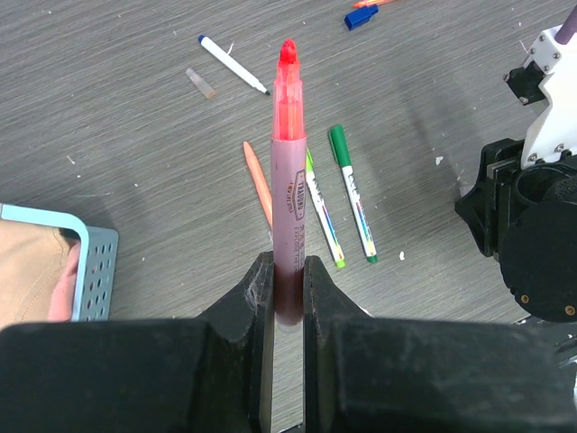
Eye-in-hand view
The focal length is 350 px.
Who's closer to the camera, the light green pen at (335, 248) or the pink pen at (289, 137)?
=> The pink pen
The pink pen at (289, 137) width? Report lengths in millimetres.
=> Approximately 10 mm
